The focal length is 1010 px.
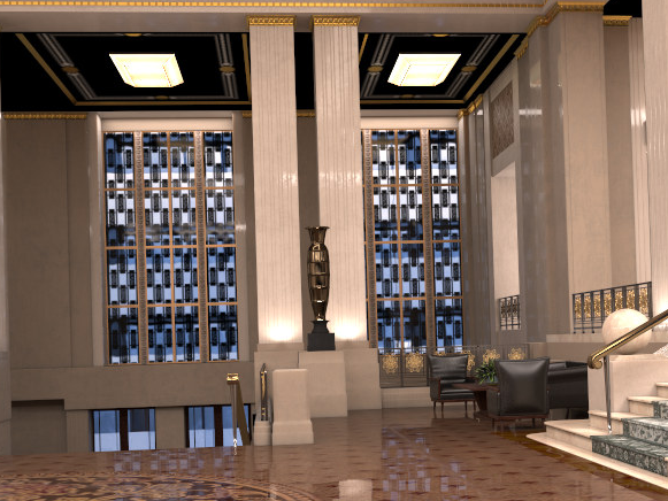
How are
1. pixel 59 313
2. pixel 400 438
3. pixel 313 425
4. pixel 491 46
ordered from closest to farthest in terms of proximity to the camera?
pixel 400 438
pixel 313 425
pixel 491 46
pixel 59 313

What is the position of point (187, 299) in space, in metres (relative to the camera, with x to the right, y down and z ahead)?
(-3.35, 1.13, 23.45)

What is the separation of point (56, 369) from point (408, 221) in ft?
28.3

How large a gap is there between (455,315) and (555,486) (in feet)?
54.8

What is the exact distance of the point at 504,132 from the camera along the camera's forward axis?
20.5 metres

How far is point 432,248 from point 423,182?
1.59 meters

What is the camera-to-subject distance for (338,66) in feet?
54.6

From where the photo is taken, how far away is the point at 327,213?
16411mm

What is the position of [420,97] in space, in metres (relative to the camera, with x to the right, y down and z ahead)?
(1.94, -3.43, 22.95)

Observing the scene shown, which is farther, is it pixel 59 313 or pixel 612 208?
pixel 59 313

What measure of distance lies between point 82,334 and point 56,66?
6.04 metres

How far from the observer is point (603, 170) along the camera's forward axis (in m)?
16.0

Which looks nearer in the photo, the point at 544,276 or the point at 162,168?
the point at 544,276

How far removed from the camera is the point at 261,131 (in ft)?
54.0

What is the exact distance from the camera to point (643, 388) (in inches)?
390

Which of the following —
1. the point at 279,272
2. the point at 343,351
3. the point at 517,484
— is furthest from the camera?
the point at 279,272

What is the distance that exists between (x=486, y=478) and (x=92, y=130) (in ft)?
56.9

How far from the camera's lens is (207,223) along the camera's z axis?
931 inches

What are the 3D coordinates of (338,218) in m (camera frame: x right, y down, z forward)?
(0.08, -0.50, 16.41)

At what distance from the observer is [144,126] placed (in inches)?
933

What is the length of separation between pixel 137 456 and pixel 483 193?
44.4ft

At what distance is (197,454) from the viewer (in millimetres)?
10133

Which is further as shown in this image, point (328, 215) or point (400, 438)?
point (328, 215)
